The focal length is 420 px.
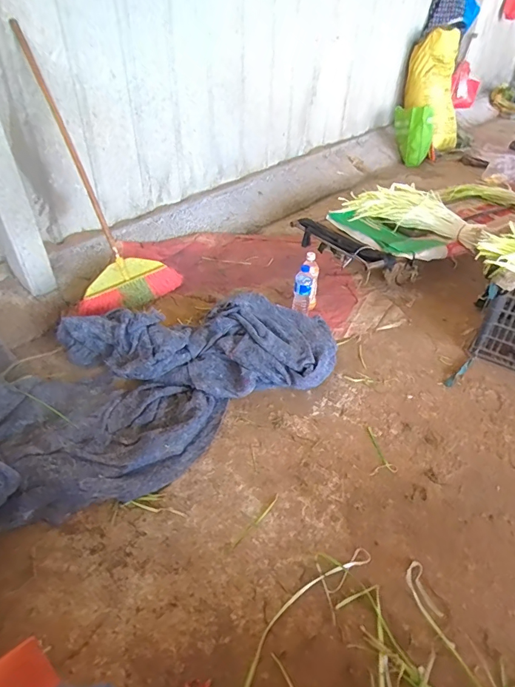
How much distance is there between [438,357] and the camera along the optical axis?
1.41 m

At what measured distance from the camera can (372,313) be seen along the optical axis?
1.61 metres

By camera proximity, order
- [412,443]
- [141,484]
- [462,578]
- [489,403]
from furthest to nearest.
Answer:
[489,403] > [412,443] > [141,484] > [462,578]

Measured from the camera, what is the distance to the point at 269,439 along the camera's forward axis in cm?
111.1

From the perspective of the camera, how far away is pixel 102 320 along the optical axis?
1.31m

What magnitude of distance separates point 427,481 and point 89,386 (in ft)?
3.14

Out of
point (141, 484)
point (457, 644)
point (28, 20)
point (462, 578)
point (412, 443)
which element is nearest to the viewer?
point (457, 644)

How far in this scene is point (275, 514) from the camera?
3.061ft

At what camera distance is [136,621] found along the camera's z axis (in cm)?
76.1

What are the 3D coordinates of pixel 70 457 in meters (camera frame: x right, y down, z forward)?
(-0.443, 0.272, 0.987)

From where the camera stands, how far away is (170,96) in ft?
6.11

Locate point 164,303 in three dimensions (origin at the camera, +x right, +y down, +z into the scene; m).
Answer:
(-0.357, -0.154, 1.595)

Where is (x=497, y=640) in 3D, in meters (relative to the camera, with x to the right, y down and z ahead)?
(0.439, 0.543, 0.749)

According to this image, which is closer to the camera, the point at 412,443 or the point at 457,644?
the point at 457,644

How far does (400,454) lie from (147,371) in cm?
73.4

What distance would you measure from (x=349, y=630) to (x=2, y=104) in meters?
1.63

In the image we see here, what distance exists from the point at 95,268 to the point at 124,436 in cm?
83.1

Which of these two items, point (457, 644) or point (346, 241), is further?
point (346, 241)

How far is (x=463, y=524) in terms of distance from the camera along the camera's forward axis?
926mm

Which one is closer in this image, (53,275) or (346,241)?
(53,275)

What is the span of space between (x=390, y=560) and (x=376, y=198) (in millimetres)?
1597

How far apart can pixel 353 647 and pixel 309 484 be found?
1.108 ft

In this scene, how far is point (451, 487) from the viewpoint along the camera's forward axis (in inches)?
39.22
